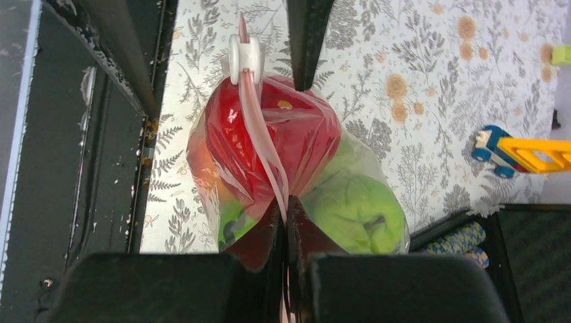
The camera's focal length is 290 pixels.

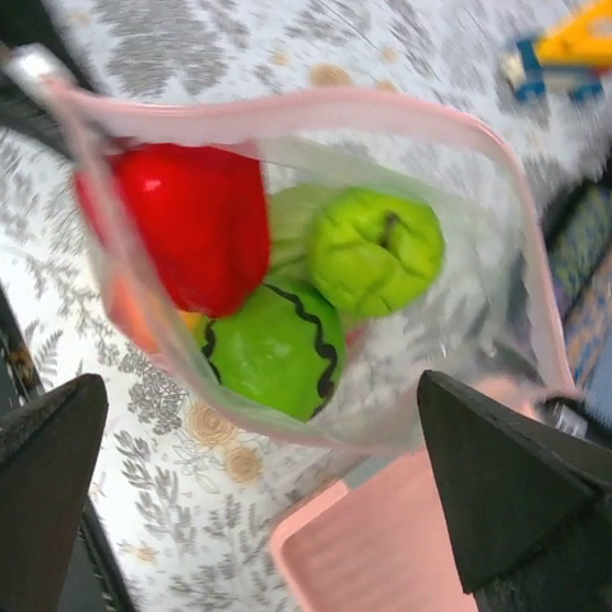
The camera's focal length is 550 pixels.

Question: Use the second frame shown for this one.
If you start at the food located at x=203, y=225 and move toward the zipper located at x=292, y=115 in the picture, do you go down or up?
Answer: up

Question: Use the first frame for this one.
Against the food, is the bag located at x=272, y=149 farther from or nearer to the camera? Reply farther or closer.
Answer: closer

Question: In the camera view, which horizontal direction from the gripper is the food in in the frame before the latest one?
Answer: right

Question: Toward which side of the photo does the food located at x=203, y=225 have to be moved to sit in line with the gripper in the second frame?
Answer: right

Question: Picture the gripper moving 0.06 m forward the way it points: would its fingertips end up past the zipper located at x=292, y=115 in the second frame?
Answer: No.

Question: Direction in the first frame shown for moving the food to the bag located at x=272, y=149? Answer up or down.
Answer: up

